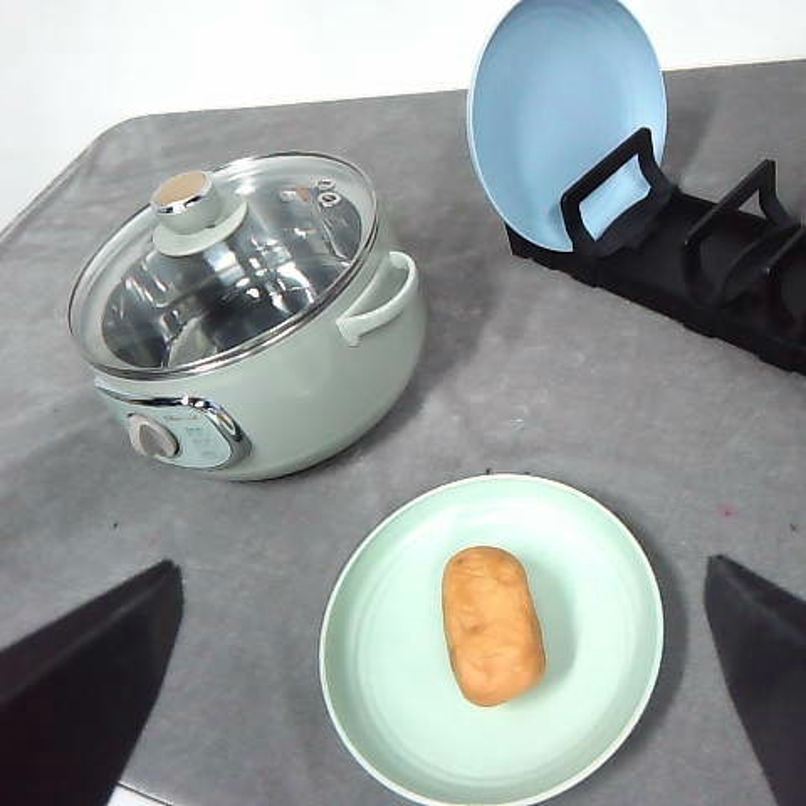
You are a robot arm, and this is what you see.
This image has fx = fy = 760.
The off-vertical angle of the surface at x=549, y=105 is 18°.
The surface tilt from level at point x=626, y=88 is 63°.
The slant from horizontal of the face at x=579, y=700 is 2°.
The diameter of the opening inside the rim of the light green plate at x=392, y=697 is 0.186 meters.
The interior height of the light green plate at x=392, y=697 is 0.019 meters.
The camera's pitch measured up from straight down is 44°.
